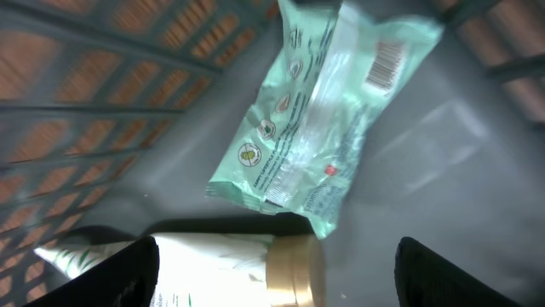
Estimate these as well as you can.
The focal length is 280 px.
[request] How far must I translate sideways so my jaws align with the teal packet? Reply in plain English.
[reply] Measured left/right from the fingertips, the teal packet sits 2.2 cm right.
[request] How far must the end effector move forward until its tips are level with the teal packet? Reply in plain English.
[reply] Along the tool axis, the teal packet sits beyond the tool tip by 6.3 cm.
